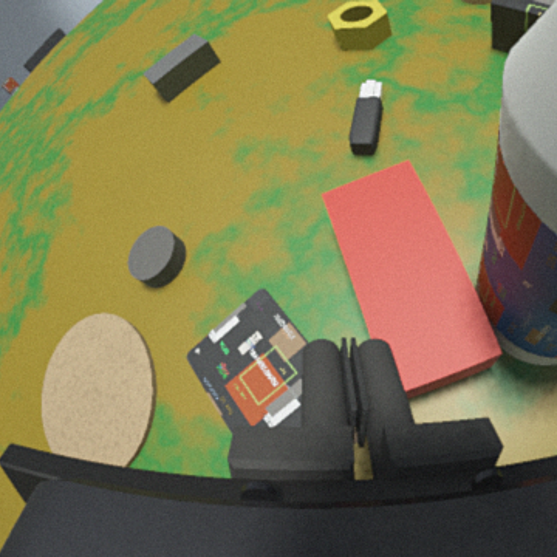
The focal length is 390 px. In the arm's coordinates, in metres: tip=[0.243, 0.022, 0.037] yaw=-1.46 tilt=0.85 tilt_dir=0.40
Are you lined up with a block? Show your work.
Block: pixel (410, 279)
Going straight down, the gripper lands at: (381, 387)
Error right in the picture ≈ 0.016 m
Error up in the picture ≈ 0.035 m
Picture right, in the arm's axes = (cos(yaw), sin(yaw)) = (cos(-1.46), sin(-1.46)) = (0.111, -0.994)
Picture up, in the arm's axes = (-sin(yaw), cos(yaw)) = (0.994, 0.111)
Move = error right × picture right + error up × picture up = 0.016 × (0.111, -0.994) + 0.035 × (0.994, 0.111) = (0.037, -0.012) m
New position = tip + move = (0.243, 0.022) + (0.037, -0.012) = (0.280, 0.010) m
Distance to move = √(0.037² + (-0.012)²) = 0.039 m
Lined up (within 0.02 m)? 0.039 ≥ 0.02, so no
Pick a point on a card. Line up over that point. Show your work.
Card: pixel (252, 365)
Going straight down, the gripper lands at: (381, 387)
Error right in the picture ≈ -0.059 m
Error up in the picture ≈ 0.013 m
Picture right, in the arm's axes = (cos(yaw), sin(yaw)) = (cos(-1.46), sin(-1.46)) = (0.111, -0.994)
Picture up, in the arm's axes = (-sin(yaw), cos(yaw)) = (0.994, 0.111)
Move = error right × picture right + error up × picture up = -0.059 × (0.111, -0.994) + 0.013 × (0.994, 0.111) = (0.006, 0.060) m
New position = tip + move = (0.243, 0.022) + (0.006, 0.060) = (0.249, 0.082) m
Distance to move = √(0.006² + 0.060²) = 0.060 m
Lined up before moving (within 0.02 m)? 0.060 ≥ 0.02, so no
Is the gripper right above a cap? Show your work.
Cap: pixel (157, 257)
Going straight down, the gripper lands at: (381, 387)
Error right in the picture ≈ -0.116 m
Error up in the picture ≈ 0.071 m
Picture right, in the arm's axes = (cos(yaw), sin(yaw)) = (cos(-1.46), sin(-1.46)) = (0.111, -0.994)
Picture up, in the arm's axes = (-sin(yaw), cos(yaw)) = (0.994, 0.111)
Move = error right × picture right + error up × picture up = -0.116 × (0.111, -0.994) + 0.071 × (0.994, 0.111) = (0.058, 0.123) m
New position = tip + move = (0.243, 0.022) + (0.058, 0.123) = (0.301, 0.145) m
Distance to move = √(0.058² + 0.123²) = 0.136 m
Lined up (within 0.02 m)? 0.136 ≥ 0.02, so no
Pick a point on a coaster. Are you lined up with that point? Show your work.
Coaster: pixel (99, 392)
Going straight down, the gripper lands at: (381, 387)
Error right in the picture ≈ -0.155 m
Error up in the picture ≈ -0.002 m
Picture right, in the arm's axes = (cos(yaw), sin(yaw)) = (cos(-1.46), sin(-1.46)) = (0.111, -0.994)
Picture up, in the arm's axes = (-sin(yaw), cos(yaw)) = (0.994, 0.111)
Move = error right × picture right + error up × picture up = -0.155 × (0.111, -0.994) + (-0.002) × (0.994, 0.111) = (-0.019, 0.154) m
New position = tip + move = (0.243, 0.022) + (-0.019, 0.154) = (0.224, 0.176) m
Distance to move = √((-0.019)² + 0.154²) = 0.155 m
Lined up (within 0.02 m)? 0.155 ≥ 0.02, so no
